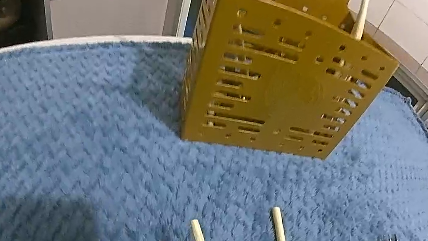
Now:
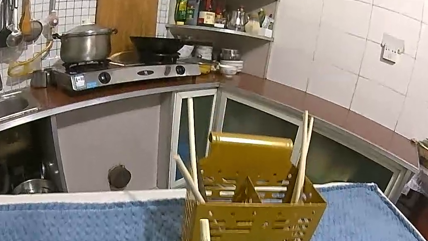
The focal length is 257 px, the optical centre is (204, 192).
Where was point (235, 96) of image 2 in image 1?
out of view
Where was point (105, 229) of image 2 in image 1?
[80, 70]
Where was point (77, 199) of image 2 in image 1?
[52, 43]
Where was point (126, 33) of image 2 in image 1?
out of view
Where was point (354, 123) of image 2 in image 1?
[384, 41]
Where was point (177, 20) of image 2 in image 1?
out of view
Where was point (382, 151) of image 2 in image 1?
[411, 75]
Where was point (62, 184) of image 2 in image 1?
hidden
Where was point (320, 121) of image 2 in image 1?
hidden
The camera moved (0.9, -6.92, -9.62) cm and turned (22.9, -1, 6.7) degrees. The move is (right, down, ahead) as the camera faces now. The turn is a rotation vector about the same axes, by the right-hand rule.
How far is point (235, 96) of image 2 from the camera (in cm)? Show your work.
In image 1: out of view, so can't triangulate
Depth by eye ≈ 128.5 cm
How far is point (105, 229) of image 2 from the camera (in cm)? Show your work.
In image 1: (80, 70)
Lens distortion: too large to triangulate
Depth by eye ≈ 35.7 cm
